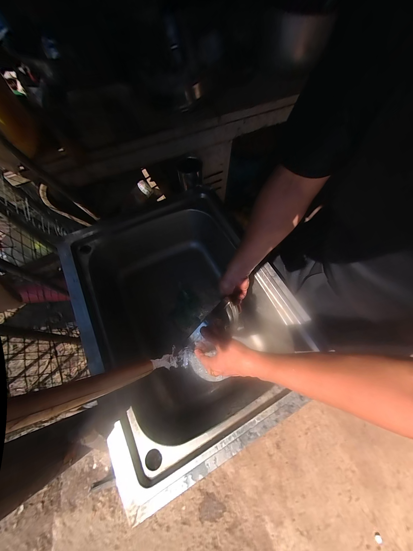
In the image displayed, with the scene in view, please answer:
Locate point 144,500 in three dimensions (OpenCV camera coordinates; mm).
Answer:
(-106, 383, 335)

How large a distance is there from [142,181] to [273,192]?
1.40 meters

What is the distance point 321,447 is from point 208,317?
37.21 inches

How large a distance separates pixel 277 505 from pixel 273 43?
1.94 m

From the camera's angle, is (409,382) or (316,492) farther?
(316,492)

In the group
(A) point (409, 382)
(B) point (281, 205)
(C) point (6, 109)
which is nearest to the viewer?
(A) point (409, 382)

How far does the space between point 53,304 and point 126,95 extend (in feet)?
4.10

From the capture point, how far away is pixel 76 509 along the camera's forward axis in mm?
891

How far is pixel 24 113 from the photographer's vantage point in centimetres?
53.7

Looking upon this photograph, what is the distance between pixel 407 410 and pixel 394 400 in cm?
1.1

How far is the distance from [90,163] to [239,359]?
0.63 metres

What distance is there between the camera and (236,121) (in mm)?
685

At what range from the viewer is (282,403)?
390mm

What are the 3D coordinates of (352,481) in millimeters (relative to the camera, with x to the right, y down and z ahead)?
(654, 920, 877)

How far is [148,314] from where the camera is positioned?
656 mm

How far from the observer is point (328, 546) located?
0.79 m

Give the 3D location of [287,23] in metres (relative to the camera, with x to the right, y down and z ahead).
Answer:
(0.333, -1.044, 0.812)

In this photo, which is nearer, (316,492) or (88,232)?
(88,232)

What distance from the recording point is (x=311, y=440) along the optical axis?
0.94m

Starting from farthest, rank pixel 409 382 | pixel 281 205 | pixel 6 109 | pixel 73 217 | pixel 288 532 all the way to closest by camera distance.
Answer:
pixel 288 532 → pixel 73 217 → pixel 6 109 → pixel 281 205 → pixel 409 382

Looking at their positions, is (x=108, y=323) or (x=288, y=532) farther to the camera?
(x=288, y=532)

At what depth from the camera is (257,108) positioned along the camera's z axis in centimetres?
68.2

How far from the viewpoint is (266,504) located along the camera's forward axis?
84.2cm
